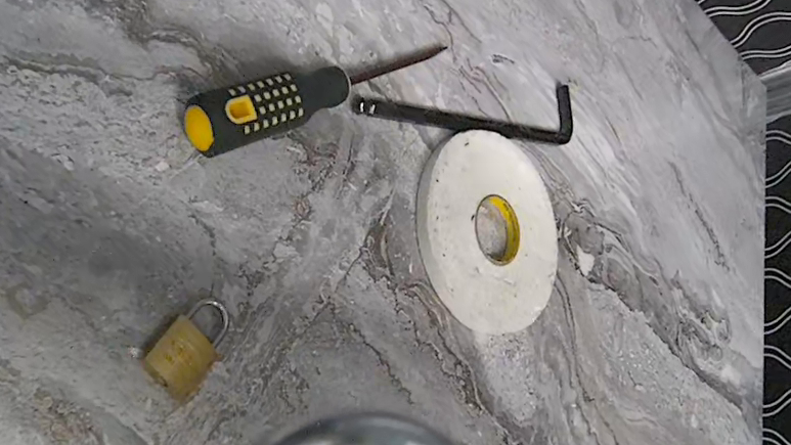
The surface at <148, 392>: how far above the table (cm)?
around 0.0 cm
